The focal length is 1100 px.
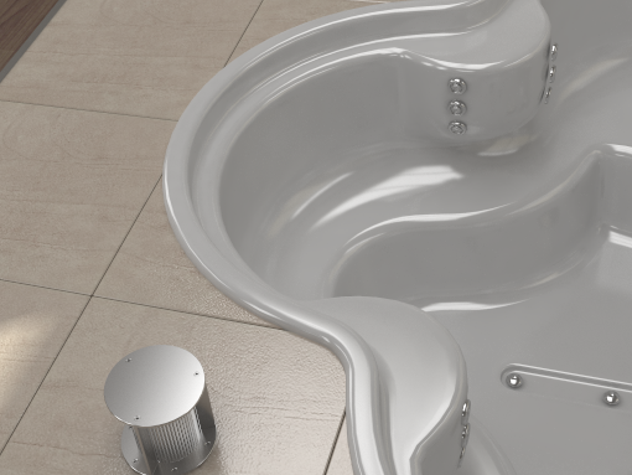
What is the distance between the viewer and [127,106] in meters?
2.32

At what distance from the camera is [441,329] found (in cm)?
188

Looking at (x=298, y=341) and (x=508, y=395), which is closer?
(x=298, y=341)

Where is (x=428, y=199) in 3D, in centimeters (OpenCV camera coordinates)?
(26, -9, 262)

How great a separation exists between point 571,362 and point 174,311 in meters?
1.07

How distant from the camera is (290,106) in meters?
2.44

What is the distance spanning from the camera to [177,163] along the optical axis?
7.01 ft

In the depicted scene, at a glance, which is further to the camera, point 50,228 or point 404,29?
point 404,29

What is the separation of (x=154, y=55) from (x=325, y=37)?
388 millimetres

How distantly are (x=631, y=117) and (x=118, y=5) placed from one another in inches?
51.0

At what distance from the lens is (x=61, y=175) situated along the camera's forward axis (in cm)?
217

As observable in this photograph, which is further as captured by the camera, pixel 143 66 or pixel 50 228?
pixel 143 66

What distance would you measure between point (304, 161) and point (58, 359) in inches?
36.5

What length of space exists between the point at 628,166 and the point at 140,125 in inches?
47.3

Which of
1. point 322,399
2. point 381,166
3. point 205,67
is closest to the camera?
point 322,399

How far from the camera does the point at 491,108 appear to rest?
2473 millimetres

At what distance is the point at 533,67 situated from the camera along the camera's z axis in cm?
245

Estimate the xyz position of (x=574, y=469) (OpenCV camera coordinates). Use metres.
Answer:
(0.53, 0.48, 2.35)

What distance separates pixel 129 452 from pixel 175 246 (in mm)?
451

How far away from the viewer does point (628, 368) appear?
253 cm

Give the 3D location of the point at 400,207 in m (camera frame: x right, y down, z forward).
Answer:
(0.20, -0.07, 2.60)

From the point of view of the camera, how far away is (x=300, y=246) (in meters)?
2.53

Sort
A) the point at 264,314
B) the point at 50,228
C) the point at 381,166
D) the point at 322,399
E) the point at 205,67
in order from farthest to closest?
the point at 381,166 → the point at 205,67 → the point at 50,228 → the point at 264,314 → the point at 322,399
